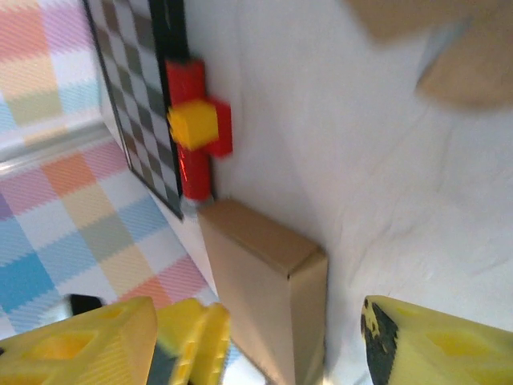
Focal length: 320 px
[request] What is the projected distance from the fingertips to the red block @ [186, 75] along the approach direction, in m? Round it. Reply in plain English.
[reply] The approach-axis offset between the TCP and the red block @ [186, 75] is 0.28 m.
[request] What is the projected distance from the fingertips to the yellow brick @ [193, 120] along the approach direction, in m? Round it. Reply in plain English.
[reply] The approach-axis offset between the TCP and the yellow brick @ [193, 120] is 0.25 m.
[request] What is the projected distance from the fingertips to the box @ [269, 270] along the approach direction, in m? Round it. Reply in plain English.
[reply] The approach-axis offset between the TCP and the box @ [269, 270] is 0.19 m.
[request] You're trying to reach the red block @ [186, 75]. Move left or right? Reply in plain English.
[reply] Relative to the end effector, the red block @ [186, 75] falls on the left.
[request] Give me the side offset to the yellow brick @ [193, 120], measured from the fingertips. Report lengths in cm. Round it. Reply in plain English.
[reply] Lining my fingers up with the yellow brick @ [193, 120] takes a sideways move of 6 cm to the left.
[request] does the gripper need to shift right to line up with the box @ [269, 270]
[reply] Yes.
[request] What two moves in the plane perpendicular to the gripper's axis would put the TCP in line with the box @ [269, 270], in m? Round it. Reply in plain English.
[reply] Aligning the claw with the box @ [269, 270] in the gripper frame takes 0.02 m to the right and 0.14 m down.
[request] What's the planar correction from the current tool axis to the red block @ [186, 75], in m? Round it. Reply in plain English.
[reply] The sideways and vertical offset from the gripper's axis to the red block @ [186, 75] is 0.07 m to the left and 0.04 m up.
